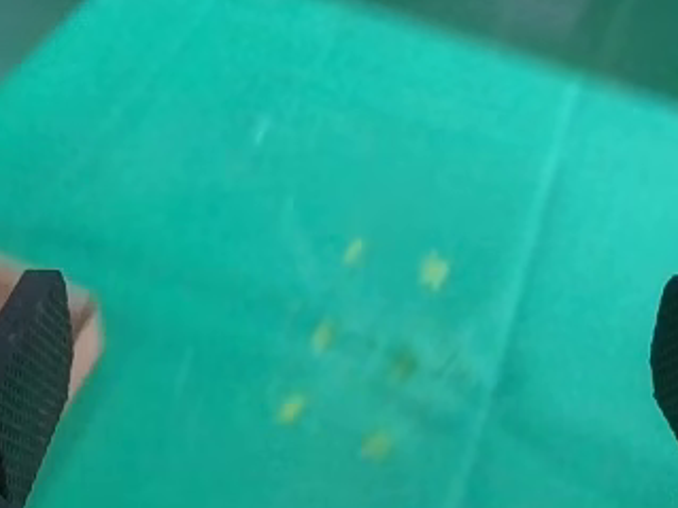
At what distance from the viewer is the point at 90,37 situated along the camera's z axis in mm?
752

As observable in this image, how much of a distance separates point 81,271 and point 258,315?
0.386 ft

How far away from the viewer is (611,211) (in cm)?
69.3

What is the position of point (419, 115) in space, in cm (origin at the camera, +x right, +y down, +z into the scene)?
(6.3, -11.0, 73.7)

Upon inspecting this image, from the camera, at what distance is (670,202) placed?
0.707m

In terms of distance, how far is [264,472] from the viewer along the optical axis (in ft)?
1.695

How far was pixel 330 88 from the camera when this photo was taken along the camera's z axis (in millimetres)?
747

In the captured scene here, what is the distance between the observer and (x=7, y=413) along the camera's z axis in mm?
124

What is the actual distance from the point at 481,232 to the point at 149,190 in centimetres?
23.6

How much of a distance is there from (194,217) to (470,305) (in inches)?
7.74

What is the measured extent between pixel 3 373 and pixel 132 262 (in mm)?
487

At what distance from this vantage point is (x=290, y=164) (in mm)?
682

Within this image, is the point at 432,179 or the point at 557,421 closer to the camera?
the point at 557,421

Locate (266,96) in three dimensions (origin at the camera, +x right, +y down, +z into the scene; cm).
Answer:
(-5.8, -12.4, 72.9)

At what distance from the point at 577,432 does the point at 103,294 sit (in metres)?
0.304

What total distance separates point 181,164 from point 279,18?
0.664 feet

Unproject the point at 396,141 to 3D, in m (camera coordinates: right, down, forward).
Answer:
(0.043, -0.087, 0.713)

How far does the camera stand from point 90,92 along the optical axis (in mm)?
705

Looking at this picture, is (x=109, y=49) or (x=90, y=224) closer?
(x=90, y=224)

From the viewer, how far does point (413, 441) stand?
0.543 meters
